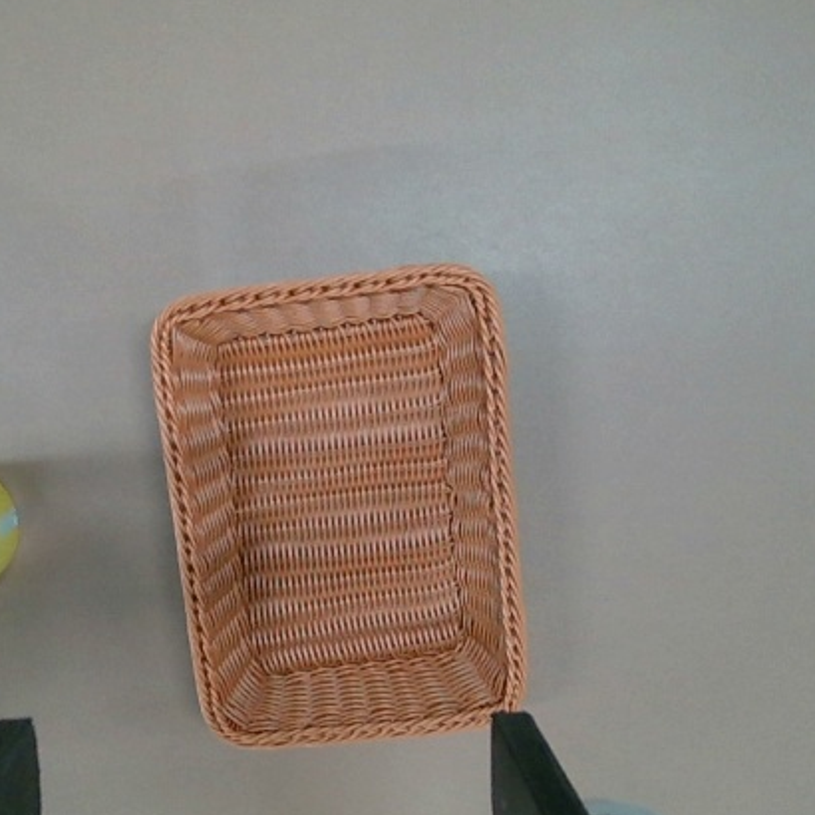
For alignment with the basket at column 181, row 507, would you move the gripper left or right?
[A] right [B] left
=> [B] left
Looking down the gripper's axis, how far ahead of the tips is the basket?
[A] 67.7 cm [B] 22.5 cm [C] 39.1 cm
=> [C] 39.1 cm
